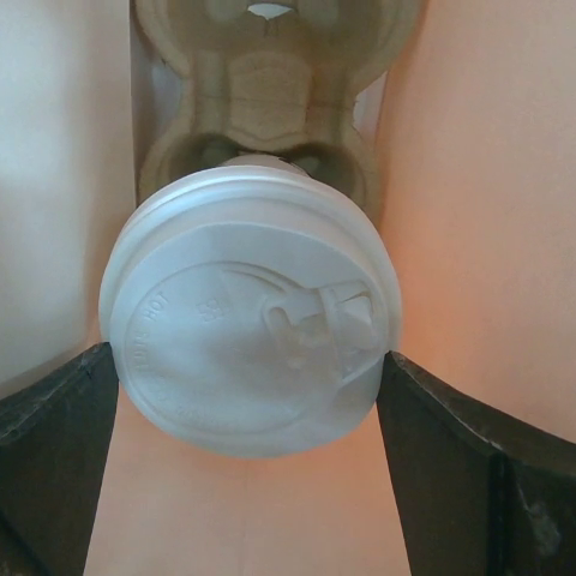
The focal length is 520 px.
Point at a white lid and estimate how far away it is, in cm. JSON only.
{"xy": [251, 303], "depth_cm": 13.2}
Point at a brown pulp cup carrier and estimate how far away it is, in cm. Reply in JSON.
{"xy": [287, 77], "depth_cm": 16.5}
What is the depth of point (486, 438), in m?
0.082
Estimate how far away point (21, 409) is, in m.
0.095
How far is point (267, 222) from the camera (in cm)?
12.5
